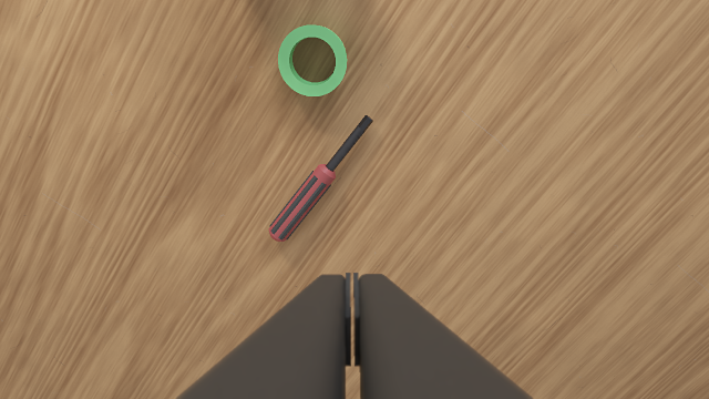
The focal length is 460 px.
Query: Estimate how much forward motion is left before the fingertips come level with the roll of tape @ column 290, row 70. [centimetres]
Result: ~24.3cm.
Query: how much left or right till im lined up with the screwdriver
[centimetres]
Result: Left 2.8cm.
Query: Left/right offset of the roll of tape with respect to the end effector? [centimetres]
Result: Left 4.1cm.
